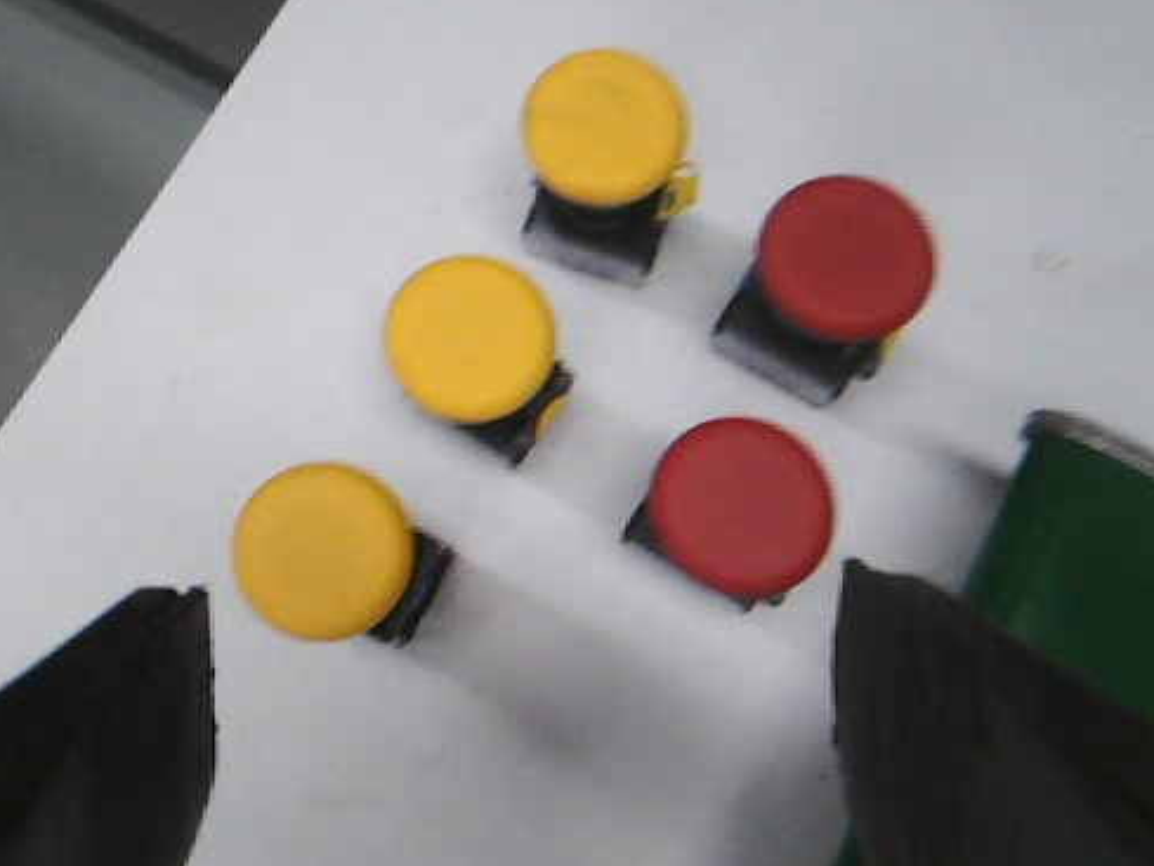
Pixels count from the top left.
Teleop here, how wide is the red button at (843, 246) so I can set the jaws, in cm? Format: JSON -> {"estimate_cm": 3.7}
